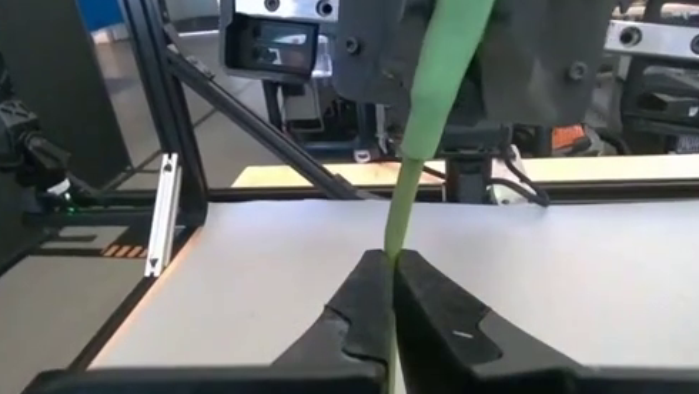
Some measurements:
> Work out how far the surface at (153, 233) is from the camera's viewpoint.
55.5 centimeters.
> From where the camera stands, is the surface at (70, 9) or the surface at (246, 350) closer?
The surface at (246, 350).
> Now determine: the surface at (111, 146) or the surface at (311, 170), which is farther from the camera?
The surface at (111, 146).
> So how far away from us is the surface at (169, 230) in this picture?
56.3 centimeters.
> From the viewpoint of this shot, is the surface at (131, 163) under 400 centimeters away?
Yes.
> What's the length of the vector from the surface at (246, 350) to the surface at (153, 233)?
22.3 centimeters.
